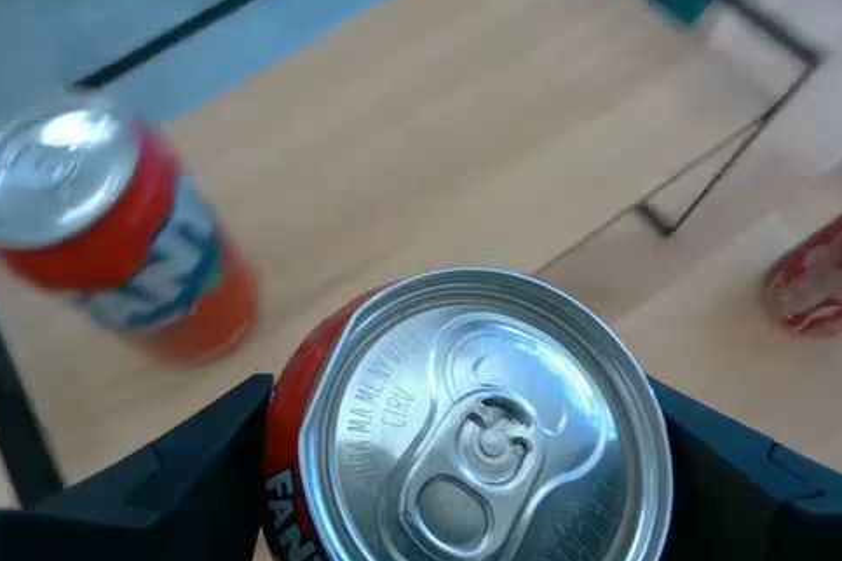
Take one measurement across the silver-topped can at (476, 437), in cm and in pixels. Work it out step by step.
True size: about 5.7 cm
Edge pixels: (267, 437), (665, 437)
Size in pixels = 665 - 267 = 398 px
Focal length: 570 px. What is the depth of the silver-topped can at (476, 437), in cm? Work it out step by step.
Depth = focal length * true size / size in pixels = 570 * 5.7 / 398 = 8.2 cm
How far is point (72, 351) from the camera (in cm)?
28.0
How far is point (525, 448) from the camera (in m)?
0.080
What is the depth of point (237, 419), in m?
0.084
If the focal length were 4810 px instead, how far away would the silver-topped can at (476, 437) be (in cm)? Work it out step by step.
Depth = focal length * true size / size in pixels = 4810 * 5.7 / 398 = 68.9 cm
